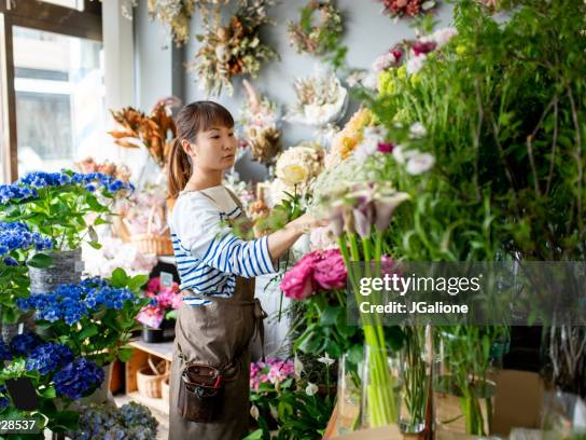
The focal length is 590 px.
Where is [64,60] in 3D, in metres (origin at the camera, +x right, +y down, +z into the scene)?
(-1.38, -0.96, 3.51)

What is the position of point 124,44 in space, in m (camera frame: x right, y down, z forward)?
(-1.05, -1.09, 3.63)

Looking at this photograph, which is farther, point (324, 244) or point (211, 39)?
point (211, 39)

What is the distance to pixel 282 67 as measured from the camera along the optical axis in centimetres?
332

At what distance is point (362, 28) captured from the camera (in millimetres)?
3025

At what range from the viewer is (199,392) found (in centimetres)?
170

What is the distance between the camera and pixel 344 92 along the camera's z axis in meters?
2.97

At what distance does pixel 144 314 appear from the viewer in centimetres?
300

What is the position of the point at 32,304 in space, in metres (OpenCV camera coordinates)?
(-0.69, 0.22, 1.55)

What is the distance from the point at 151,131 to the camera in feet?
10.3

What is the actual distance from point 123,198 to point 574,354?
2593 mm

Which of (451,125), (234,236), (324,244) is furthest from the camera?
(234,236)

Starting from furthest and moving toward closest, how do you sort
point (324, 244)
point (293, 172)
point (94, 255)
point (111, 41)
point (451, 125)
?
point (111, 41) > point (94, 255) > point (293, 172) > point (324, 244) > point (451, 125)

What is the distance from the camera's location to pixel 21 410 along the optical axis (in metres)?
1.35

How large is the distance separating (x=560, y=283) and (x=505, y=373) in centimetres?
18

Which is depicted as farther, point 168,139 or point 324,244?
point 168,139

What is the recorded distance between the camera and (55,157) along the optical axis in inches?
140

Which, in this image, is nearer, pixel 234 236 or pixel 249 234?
pixel 249 234

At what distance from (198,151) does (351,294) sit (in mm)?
990

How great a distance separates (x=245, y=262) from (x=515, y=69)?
68 cm

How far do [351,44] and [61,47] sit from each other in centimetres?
173

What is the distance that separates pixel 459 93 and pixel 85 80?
3266 mm

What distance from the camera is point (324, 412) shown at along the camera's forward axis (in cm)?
187
